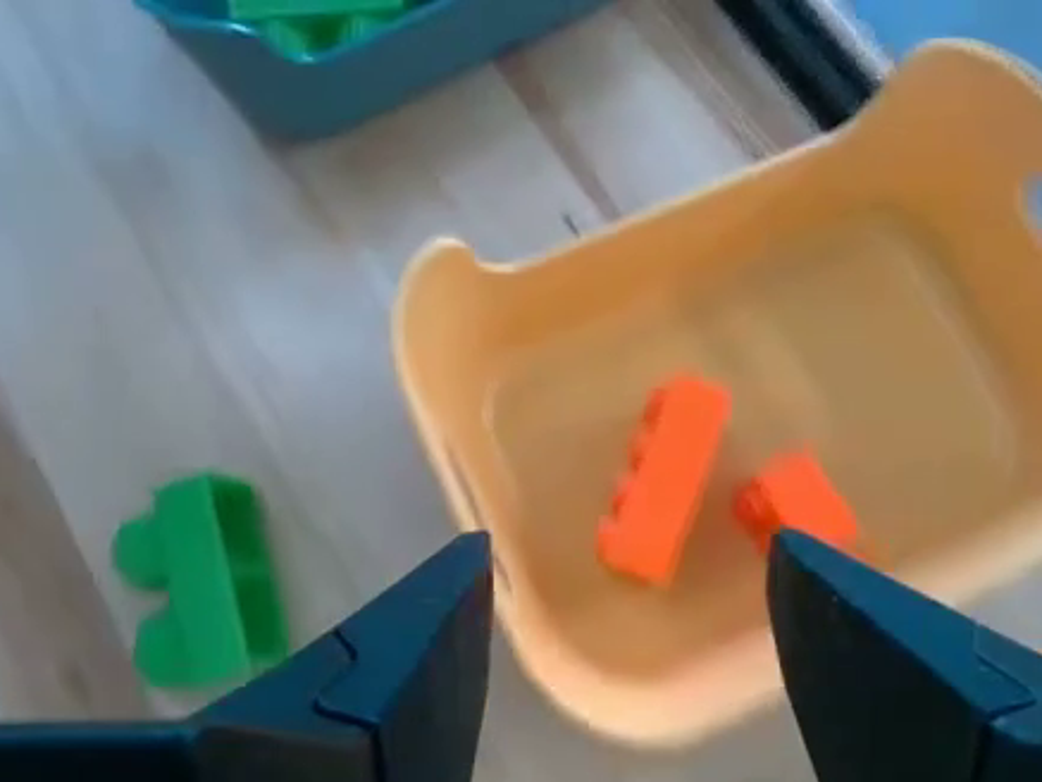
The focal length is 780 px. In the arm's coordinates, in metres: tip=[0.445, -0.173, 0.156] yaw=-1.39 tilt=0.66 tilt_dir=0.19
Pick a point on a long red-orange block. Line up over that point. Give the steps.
Long red-orange block: at (642, 528)
Spot straight below the gripper: (599, 624)
Offset right in the image: about 0.013 m
Offset up in the image: about 0.028 m
Image right, in the arm's axes = (cos(yaw), sin(yaw)) = (cos(-1.39), sin(-1.39)) = (0.180, -0.984)
Image up, in the arm's axes = (-sin(yaw), cos(yaw)) = (0.984, 0.180)
Move = offset right * image right + offset up * image up = 0.013 * (0.180, -0.984) + 0.028 * (0.984, 0.180) = (0.030, -0.008) m
New position = tip + move = (0.445, -0.173) + (0.030, -0.008) = (0.475, -0.181) m
Length of the move = sqrt(0.030^2 + (-0.008)^2) = 0.031 m
Lined up to begin with (within 0.02 m)? 0.031 >= 0.02, so no
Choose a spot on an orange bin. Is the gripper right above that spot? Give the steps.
Orange bin: at (854, 284)
Spot straight below the gripper: (599, 624)
Offset right in the image: about 0.098 m
Offset up in the image: about 0.125 m
Image right, in the arm's axes = (cos(yaw), sin(yaw)) = (cos(-1.39), sin(-1.39)) = (0.180, -0.984)
Image up, in the arm's axes = (-sin(yaw), cos(yaw)) = (0.984, 0.180)
Move = offset right * image right + offset up * image up = 0.098 * (0.180, -0.984) + 0.125 * (0.984, 0.180) = (0.141, -0.074) m
New position = tip + move = (0.445, -0.173) + (0.141, -0.074) = (0.586, -0.247) m
Length of the move = sqrt(0.141^2 + (-0.074)^2) = 0.159 m
Lined up (within 0.02 m)? 0.159 >= 0.02, so no
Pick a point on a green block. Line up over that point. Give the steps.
Green block: at (187, 549)
Spot straight below the gripper: (599, 624)
Offset right in the image: about -0.127 m
Offset up in the image: about 0.020 m
Image right, in the arm's axes = (cos(yaw), sin(yaw)) = (cos(-1.39), sin(-1.39)) = (0.180, -0.984)
Image up, in the arm's axes = (-sin(yaw), cos(yaw)) = (0.984, 0.180)
Move = offset right * image right + offset up * image up = -0.127 * (0.180, -0.984) + 0.020 * (0.984, 0.180) = (-0.003, 0.129) m
New position = tip + move = (0.445, -0.173) + (-0.003, 0.129) = (0.442, -0.044) m
Length of the move = sqrt((-0.003)^2 + 0.129^2) = 0.129 m
Lined up to begin with (within 0.02 m)? 0.129 >= 0.02, so no
